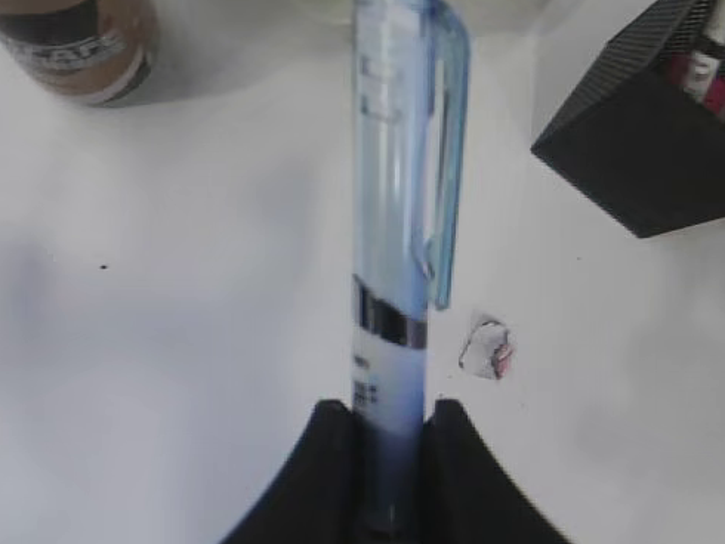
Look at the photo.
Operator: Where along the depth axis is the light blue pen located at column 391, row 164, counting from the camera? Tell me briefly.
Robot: Depth: 9.7 centimetres.
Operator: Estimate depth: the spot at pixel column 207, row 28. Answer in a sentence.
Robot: That's 32.9 centimetres.
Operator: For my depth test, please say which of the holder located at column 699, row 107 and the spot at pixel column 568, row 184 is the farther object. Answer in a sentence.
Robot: The spot at pixel column 568, row 184 is the farther one.
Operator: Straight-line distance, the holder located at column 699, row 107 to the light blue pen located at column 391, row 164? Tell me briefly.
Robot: 18.4 centimetres
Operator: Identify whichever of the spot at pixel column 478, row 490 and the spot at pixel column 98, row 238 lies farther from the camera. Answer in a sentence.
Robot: The farther one is the spot at pixel column 98, row 238.
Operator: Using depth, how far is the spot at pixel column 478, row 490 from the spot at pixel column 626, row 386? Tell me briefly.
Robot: Estimated: 27.8 centimetres.
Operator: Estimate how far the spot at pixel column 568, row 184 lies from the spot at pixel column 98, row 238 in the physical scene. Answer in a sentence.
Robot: That's roughly 21.5 centimetres.
